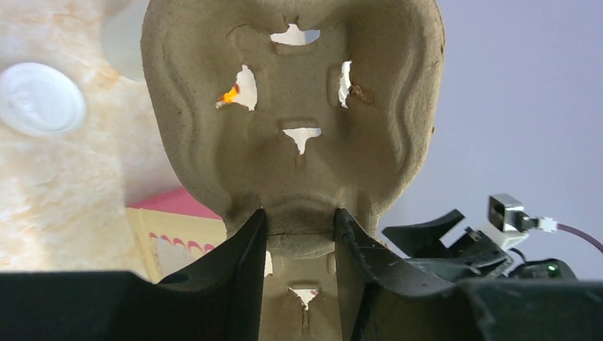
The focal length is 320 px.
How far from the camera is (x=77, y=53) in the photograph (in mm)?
462

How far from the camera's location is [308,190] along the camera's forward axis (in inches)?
5.56

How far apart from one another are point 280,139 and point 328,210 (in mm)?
40

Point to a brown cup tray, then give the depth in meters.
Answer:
(293,121), 0.149 meters

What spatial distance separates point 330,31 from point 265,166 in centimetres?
6.3

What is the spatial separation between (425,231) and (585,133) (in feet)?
1.52

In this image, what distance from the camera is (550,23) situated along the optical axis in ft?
2.11

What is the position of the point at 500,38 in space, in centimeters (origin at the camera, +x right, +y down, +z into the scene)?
(42.9, -28.5, 69.2)

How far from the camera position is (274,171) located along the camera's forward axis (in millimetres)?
145

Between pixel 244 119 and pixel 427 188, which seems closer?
pixel 244 119

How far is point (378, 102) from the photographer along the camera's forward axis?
0.417 feet

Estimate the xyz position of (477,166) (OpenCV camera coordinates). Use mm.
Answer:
(422, -11, 767)

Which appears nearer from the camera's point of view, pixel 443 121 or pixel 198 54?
pixel 198 54

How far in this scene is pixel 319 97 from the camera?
0.14 m

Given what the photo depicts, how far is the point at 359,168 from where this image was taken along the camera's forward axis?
0.14 metres

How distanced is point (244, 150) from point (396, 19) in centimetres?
8.0

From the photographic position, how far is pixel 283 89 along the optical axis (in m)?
0.14

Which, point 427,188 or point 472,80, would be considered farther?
point 427,188
